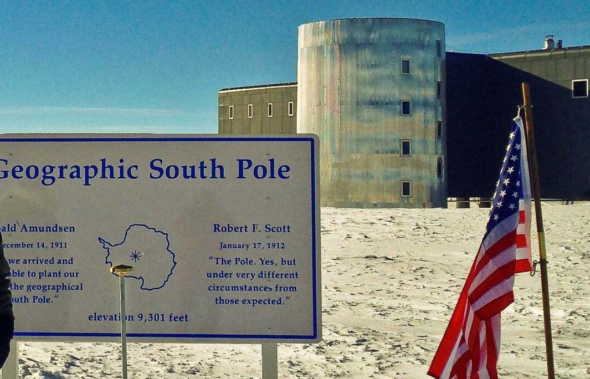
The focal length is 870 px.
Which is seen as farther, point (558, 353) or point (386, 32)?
point (386, 32)

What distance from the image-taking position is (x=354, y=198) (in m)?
35.8

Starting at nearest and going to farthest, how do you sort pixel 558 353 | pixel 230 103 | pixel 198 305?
pixel 198 305 → pixel 558 353 → pixel 230 103

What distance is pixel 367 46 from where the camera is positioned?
116 ft

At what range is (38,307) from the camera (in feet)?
18.7

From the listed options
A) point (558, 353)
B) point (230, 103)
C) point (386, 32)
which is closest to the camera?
point (558, 353)

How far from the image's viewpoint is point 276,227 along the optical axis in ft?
19.2

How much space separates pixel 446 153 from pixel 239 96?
10937mm

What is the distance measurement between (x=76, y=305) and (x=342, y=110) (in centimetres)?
3032

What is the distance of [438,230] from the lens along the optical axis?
22.7 meters

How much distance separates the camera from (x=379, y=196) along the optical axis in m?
35.7

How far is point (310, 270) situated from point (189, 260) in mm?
805

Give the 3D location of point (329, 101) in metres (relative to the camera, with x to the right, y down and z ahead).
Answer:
(1.35, -3.52, 35.72)

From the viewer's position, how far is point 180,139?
5791 millimetres

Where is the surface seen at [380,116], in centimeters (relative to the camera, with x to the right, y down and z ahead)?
(338, -288, 3551)

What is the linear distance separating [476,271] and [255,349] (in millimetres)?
5973

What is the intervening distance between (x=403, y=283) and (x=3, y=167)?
36.4ft

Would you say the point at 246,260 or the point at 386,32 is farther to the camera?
the point at 386,32

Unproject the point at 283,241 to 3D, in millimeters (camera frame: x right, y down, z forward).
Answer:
(-76, 350, 5837)

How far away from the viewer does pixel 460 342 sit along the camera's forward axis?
597 centimetres

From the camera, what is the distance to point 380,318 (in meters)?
13.2

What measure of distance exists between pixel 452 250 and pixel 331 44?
697 inches

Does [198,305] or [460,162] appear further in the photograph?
[460,162]
